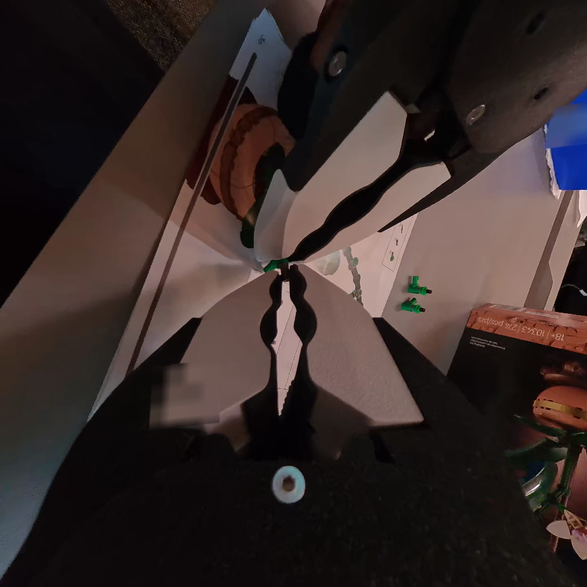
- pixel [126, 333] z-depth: 12.1 cm.
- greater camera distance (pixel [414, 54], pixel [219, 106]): Pixel [219, 106].
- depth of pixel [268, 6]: 13.6 cm.
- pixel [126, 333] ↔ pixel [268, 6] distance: 17.1 cm.
